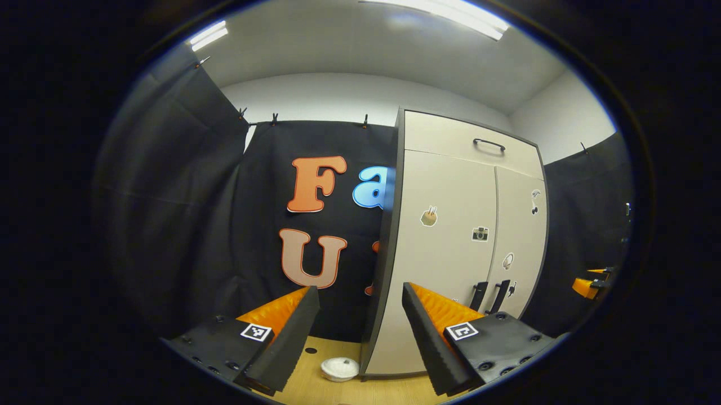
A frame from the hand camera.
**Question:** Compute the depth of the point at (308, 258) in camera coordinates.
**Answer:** From the viewpoint of this photo, the point at (308, 258) is 77.5 centimeters away.

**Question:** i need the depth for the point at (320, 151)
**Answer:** The z-distance from the camera to the point at (320, 151) is 90.2 centimeters.

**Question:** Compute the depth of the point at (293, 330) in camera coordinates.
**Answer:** Relative to the camera, the point at (293, 330) sits at a depth of 7.4 centimeters.

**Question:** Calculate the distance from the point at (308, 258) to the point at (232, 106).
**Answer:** The vector from the point at (308, 258) to the point at (232, 106) has a length of 109.7 centimeters.

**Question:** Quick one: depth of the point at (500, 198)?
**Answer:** From where the picture was taken, the point at (500, 198) is about 39.5 centimeters away.

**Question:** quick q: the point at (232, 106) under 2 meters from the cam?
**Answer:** yes

